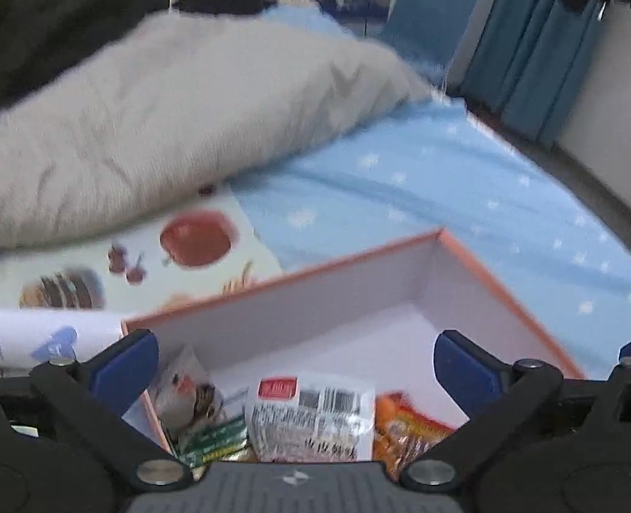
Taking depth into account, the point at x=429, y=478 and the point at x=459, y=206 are 68.9 cm apart.
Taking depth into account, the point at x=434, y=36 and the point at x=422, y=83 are 86.6 cm apart.
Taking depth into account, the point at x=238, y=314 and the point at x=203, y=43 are 55.8 cm apart.
